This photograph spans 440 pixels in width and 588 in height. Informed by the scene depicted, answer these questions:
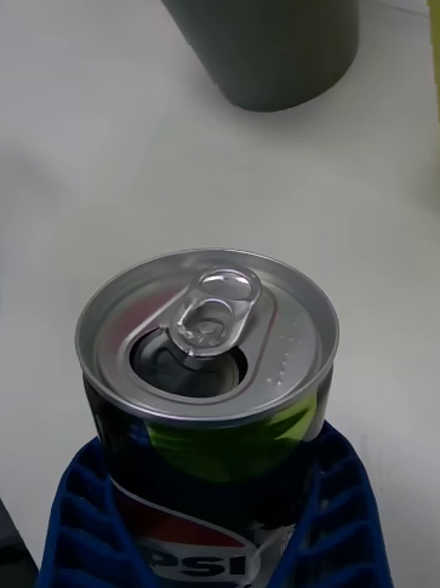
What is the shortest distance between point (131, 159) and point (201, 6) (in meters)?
0.188

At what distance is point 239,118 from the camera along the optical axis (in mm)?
482

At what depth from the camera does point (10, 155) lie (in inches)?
23.61

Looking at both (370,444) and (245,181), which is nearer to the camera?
(370,444)

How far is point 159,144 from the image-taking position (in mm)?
510

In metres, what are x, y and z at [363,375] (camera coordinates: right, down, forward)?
(0.103, 0.058, 0.347)

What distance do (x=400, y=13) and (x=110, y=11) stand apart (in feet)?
1.277

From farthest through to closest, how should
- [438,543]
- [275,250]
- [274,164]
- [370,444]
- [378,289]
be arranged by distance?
[274,164], [275,250], [378,289], [370,444], [438,543]

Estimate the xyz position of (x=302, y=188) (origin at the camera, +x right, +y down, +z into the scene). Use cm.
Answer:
(7.3, -9.4, 42.4)

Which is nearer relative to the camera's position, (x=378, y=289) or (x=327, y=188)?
(x=378, y=289)

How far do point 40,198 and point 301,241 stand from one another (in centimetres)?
31.9

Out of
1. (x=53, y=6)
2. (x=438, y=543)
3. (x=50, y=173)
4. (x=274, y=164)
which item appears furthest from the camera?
(x=53, y=6)

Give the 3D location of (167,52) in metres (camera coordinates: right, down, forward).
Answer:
(-0.063, -0.291, 0.562)

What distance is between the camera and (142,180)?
19.66 inches

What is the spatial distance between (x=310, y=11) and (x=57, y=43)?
430 mm

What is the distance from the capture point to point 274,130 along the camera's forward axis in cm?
46.0

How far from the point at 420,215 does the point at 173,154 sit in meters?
0.253

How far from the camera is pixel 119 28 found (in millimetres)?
617

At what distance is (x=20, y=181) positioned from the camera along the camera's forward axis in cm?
57.2

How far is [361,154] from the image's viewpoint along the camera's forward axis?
16.37 inches

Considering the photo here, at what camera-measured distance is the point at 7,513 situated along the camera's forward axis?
400mm

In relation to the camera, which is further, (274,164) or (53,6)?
(53,6)

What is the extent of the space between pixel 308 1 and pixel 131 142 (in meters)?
0.239
